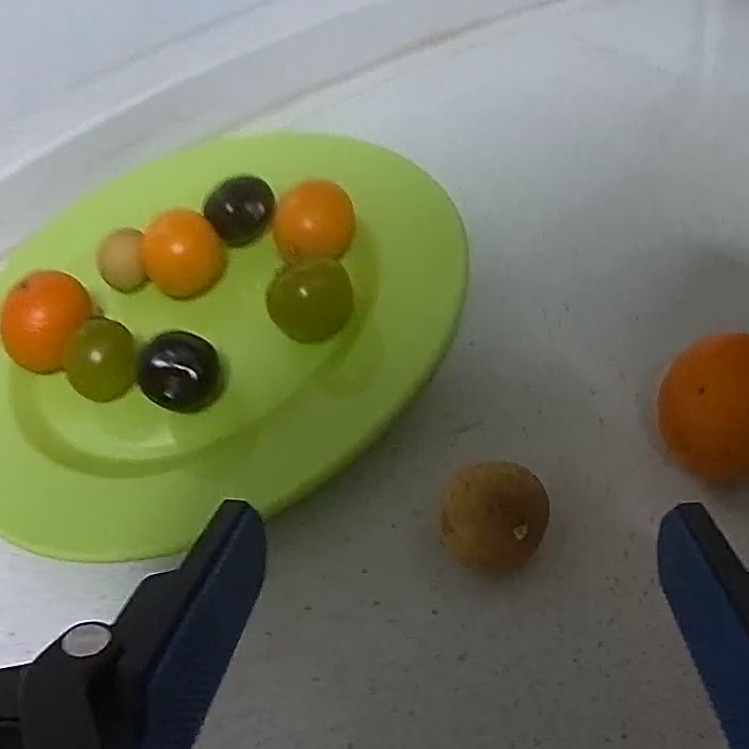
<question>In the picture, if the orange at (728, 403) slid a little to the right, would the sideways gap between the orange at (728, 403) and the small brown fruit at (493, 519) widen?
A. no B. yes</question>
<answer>B</answer>
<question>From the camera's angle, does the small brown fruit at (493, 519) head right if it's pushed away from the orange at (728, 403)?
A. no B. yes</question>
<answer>A</answer>
